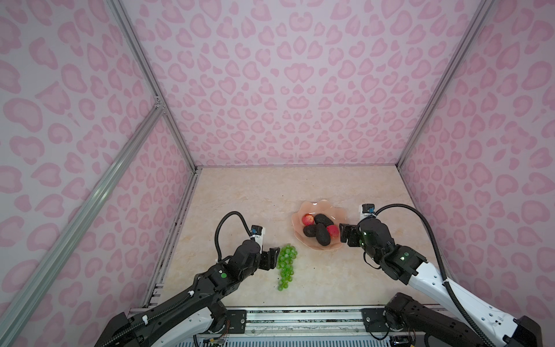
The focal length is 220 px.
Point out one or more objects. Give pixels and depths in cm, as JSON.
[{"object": "dark avocado", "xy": [322, 234], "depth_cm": 87.8}, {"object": "dark avocado", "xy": [309, 230], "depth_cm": 91.6}, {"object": "red apple near grapes", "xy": [307, 219], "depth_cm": 94.6}, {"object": "red apple", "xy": [334, 232], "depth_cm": 90.0}, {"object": "aluminium base rail", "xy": [351, 321], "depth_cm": 75.8}]
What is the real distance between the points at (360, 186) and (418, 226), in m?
0.320
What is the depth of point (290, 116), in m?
1.039
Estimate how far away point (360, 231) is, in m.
0.698
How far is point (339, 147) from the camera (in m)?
1.180
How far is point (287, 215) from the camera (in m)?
1.019
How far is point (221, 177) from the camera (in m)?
1.198
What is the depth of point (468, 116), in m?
0.814
